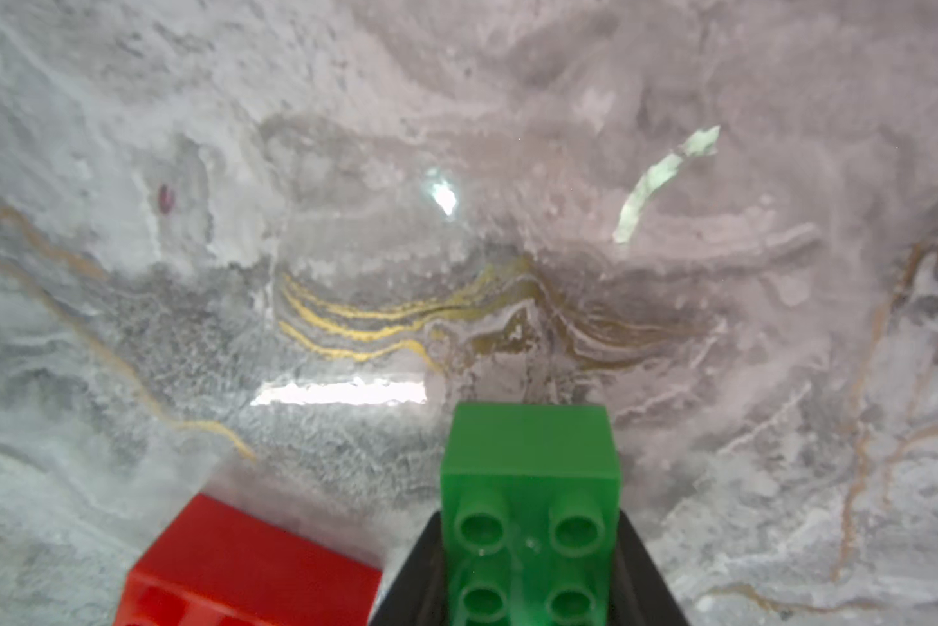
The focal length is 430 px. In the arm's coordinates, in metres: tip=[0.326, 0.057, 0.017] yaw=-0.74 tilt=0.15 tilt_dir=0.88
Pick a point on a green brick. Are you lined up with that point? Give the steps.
Green brick: pixel (530, 464)
Spot straight below the gripper: (525, 535)
Gap right in the picture ≈ 0.001 m
Gap up in the picture ≈ 0.028 m
Picture right, in the arm's axes = (cos(yaw), sin(yaw)) = (cos(-0.74), sin(-0.74)) = (0.738, -0.674)
Picture up, in the arm's axes = (-sin(yaw), cos(yaw)) = (0.674, 0.738)
Move = gap right * picture right + gap up * picture up = 0.001 * (0.738, -0.674) + 0.028 * (0.674, 0.738) = (0.020, 0.020) m
New position = tip + move = (0.326, 0.057) + (0.020, 0.020) = (0.346, 0.077) m
Distance to move = sqrt(0.020^2 + 0.020^2) = 0.028 m
Lined up (within 0.02 m)? 0.028 >= 0.02, so no
